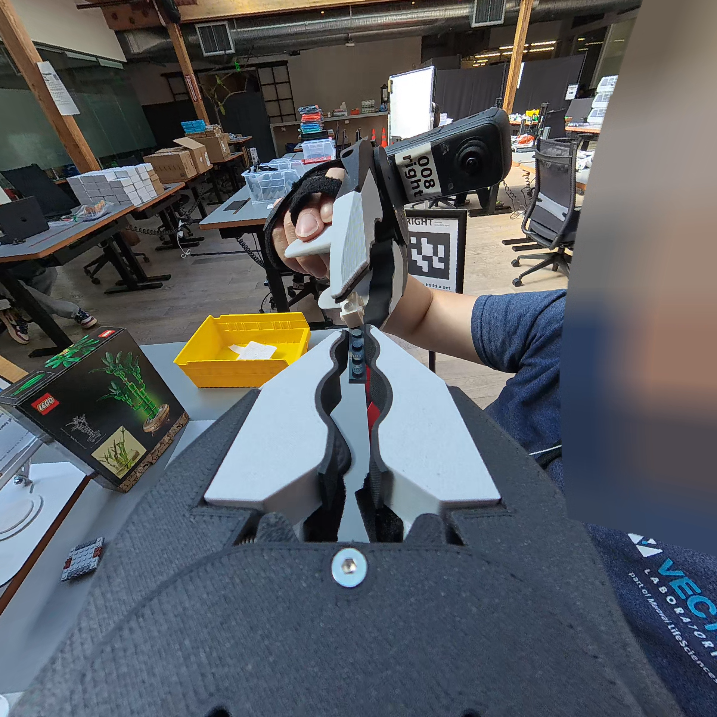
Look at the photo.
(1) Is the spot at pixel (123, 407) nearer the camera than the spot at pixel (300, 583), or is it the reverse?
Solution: The spot at pixel (300, 583).
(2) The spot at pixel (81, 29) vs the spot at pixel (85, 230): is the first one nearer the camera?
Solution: No.
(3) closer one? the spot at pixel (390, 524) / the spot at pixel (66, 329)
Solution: The spot at pixel (390, 524).
